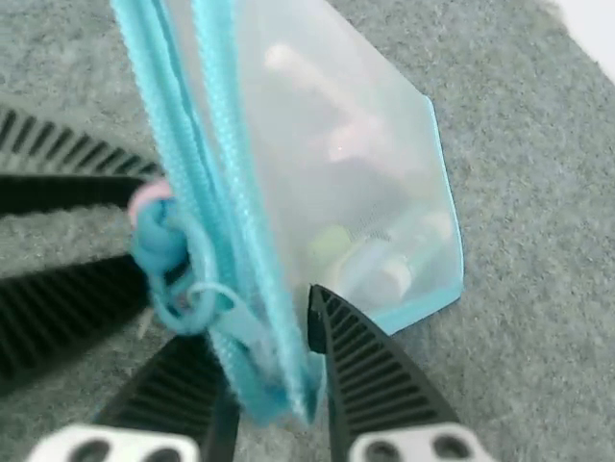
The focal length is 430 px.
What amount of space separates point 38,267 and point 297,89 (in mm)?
160

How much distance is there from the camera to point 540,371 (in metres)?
0.254

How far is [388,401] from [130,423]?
0.049m

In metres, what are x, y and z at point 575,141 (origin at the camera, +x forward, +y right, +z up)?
(0.313, 0.186, 0.064)

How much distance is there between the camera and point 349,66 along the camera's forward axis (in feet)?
0.897

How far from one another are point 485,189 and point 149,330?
21.7cm

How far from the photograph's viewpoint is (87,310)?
108 mm

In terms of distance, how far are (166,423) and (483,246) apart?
231 mm

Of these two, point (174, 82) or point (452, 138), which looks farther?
point (452, 138)

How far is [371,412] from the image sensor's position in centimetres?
8.5

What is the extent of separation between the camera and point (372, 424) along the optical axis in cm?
8.2

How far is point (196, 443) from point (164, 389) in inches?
0.61

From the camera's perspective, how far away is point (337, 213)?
23.2cm

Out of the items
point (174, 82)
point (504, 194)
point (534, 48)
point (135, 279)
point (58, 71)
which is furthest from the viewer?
point (534, 48)

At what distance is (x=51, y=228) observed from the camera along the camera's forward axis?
20.9cm

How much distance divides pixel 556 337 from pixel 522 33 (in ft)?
0.747

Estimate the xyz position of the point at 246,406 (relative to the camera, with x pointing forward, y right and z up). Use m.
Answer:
(0.104, -0.017, -0.042)

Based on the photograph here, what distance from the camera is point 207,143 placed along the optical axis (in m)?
0.100

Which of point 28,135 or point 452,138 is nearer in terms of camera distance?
point 28,135

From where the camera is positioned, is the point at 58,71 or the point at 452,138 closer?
the point at 58,71

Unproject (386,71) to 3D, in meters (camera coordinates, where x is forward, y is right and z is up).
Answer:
(0.288, 0.046, 0.106)

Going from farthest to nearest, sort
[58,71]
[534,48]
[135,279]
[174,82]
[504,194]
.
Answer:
[534,48]
[504,194]
[58,71]
[135,279]
[174,82]

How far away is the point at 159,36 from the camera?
95 millimetres
